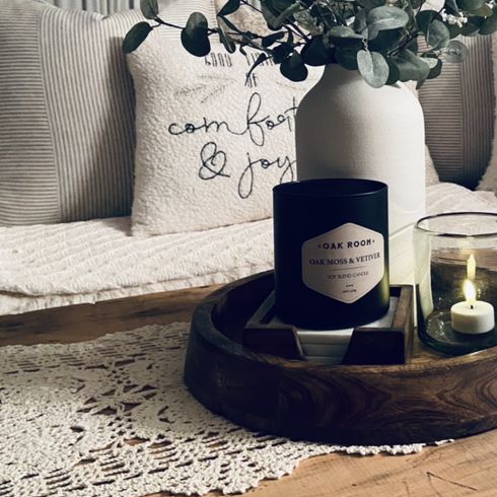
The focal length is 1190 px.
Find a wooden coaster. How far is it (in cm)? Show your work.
Pixel: (358, 340)
Endpoints: (242, 340), (413, 332)
Apparent span = √((413 − 242)² + (340 − 332)²) = 171 px
True span ≈ 16.5 cm
Depth = focal length × true span / apparent span = 1190 × 16.5 / 171 = 114.8 cm
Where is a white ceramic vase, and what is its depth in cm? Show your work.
Pixel: (366, 148)
Endpoints: (324, 69), (411, 278)
Apparent span = √((411 − 324)² + (278 − 69)²) = 226 px
True span ≈ 24.3 cm
Depth = focal length × true span / apparent span = 1190 × 24.3 / 226 = 128.0 cm
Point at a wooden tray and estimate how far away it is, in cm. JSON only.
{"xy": [366, 388], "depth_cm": 110.9}
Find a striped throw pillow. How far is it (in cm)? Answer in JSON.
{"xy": [476, 89], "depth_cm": 238.2}
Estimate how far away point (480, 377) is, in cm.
112.2
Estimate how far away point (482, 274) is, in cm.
124.4
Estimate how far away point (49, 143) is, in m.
2.032
